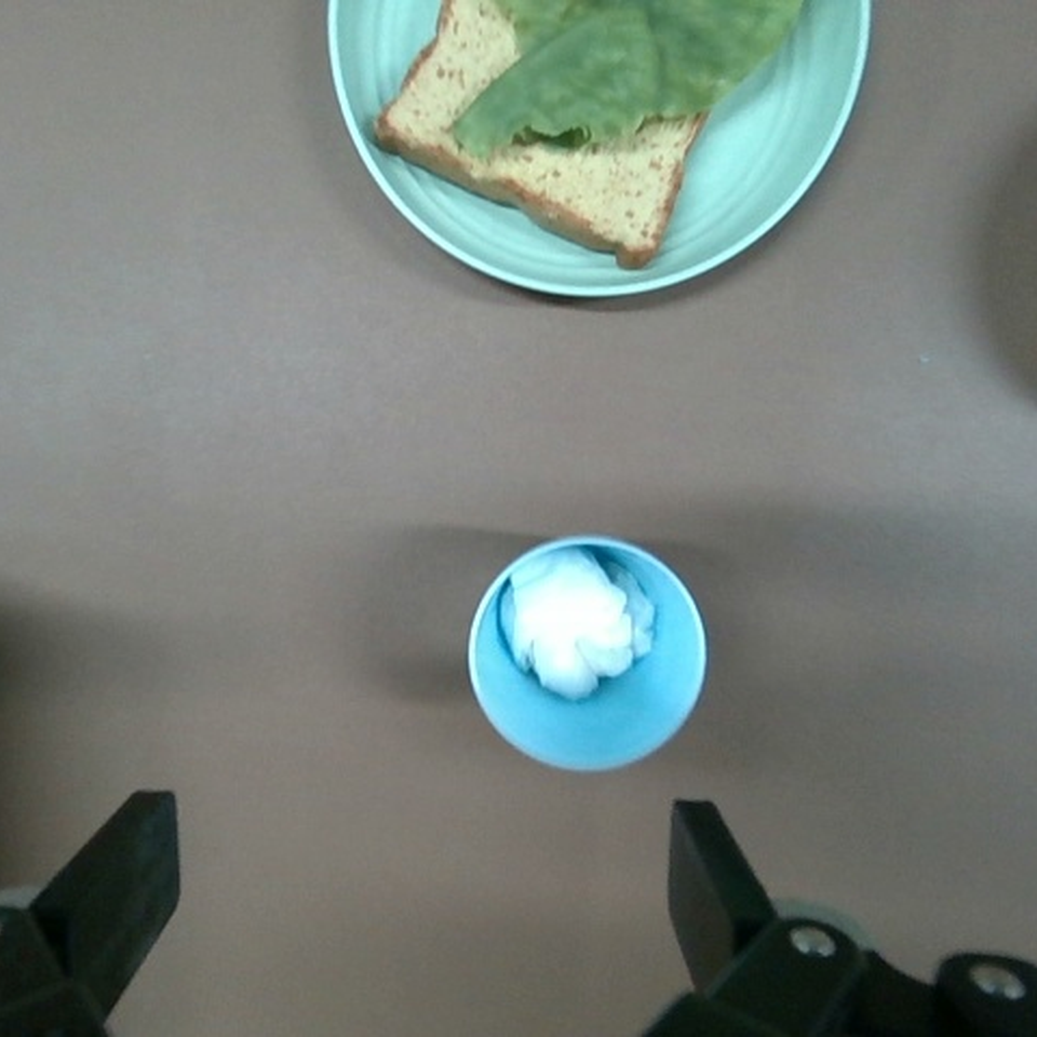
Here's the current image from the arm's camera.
[request] Would a 0.04 metres slot accommodate the cup at x=636, y=711 widthwise?
[reply] No.
[request] From the camera, how far is the cup at x=636, y=711 in metres? Just the number.
[reply] 0.298
